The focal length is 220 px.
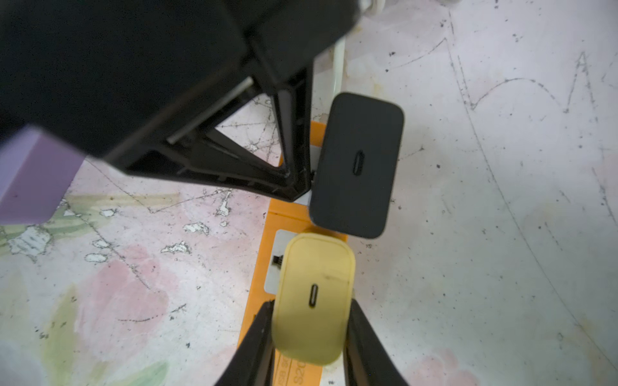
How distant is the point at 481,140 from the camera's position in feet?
0.531

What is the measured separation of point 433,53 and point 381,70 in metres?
0.042

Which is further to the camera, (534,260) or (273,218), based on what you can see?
(534,260)

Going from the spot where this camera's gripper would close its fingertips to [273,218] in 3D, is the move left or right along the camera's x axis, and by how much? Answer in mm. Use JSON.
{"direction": "left", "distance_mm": 19}

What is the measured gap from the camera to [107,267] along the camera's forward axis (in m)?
0.153

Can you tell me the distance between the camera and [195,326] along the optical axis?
14.9 cm

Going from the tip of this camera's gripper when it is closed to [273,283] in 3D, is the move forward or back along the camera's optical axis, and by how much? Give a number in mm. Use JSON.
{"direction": "forward", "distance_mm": 30}

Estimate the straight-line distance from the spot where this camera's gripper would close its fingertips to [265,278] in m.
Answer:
0.040

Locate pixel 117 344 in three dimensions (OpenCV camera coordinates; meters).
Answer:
(-0.129, 0.099, 0.148)

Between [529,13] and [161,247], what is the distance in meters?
0.326

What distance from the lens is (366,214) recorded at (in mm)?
77

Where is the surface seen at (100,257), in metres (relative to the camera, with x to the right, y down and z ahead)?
(-0.146, 0.045, 0.153)

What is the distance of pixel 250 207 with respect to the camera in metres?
0.157

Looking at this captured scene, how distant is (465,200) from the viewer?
15.8cm

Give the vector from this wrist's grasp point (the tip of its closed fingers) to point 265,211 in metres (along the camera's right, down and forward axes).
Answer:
(-0.030, -0.036, 0.061)

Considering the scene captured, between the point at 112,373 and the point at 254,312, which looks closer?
the point at 254,312

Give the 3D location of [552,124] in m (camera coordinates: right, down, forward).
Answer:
(0.186, -0.045, 0.163)

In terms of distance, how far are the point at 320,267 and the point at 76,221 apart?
185mm

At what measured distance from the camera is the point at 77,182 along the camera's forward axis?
6.23 inches

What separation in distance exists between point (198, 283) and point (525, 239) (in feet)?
0.770

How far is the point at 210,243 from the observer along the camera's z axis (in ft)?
0.507

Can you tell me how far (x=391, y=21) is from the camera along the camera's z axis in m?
0.169

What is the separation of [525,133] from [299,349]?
209 mm

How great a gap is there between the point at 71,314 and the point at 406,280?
0.234 metres

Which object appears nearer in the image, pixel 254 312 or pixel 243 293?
pixel 254 312
